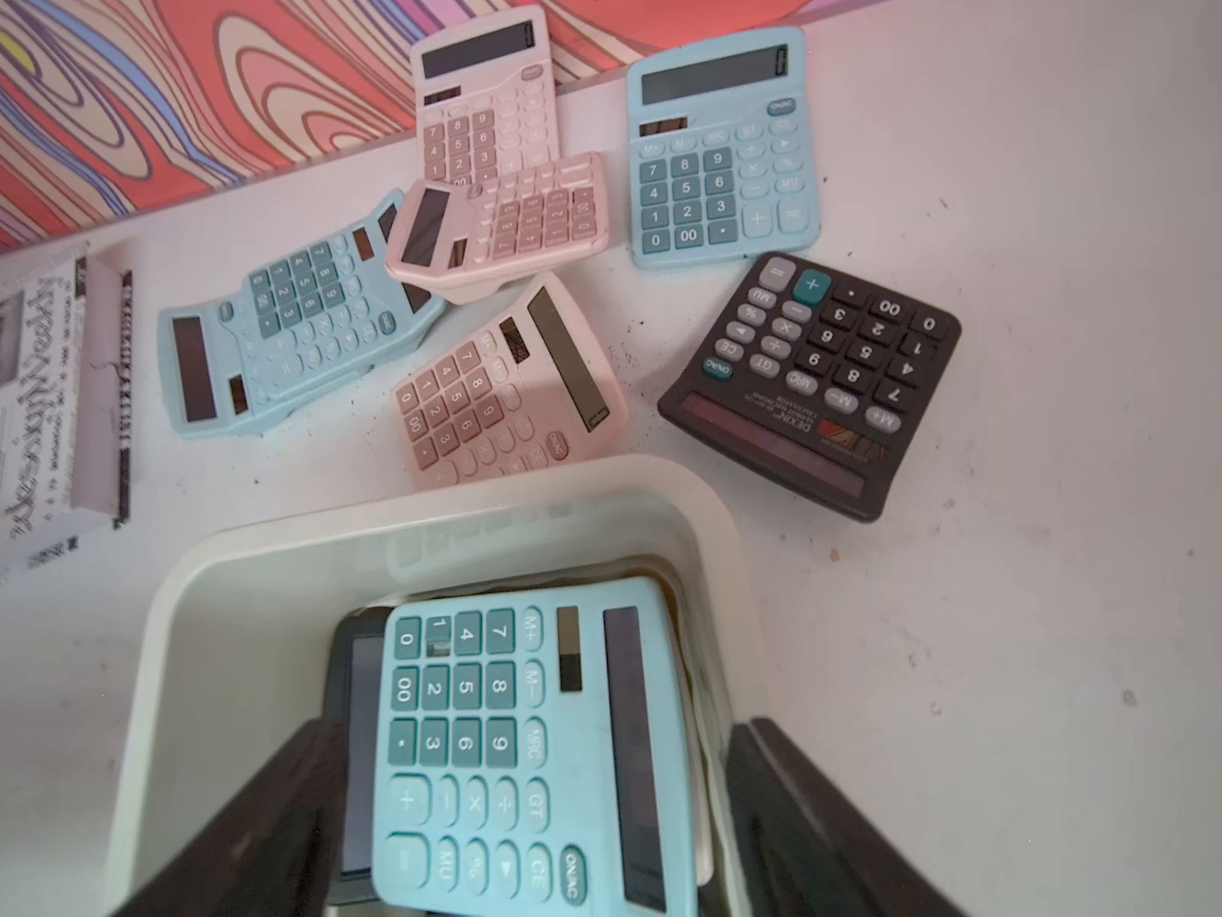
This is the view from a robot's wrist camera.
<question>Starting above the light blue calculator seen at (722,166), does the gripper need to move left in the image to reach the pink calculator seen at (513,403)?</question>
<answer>yes</answer>
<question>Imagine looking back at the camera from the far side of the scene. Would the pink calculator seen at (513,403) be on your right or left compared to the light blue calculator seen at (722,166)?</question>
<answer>right</answer>
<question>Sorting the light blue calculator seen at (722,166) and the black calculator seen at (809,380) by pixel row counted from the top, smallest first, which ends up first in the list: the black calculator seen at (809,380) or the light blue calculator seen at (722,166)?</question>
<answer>the light blue calculator</answer>
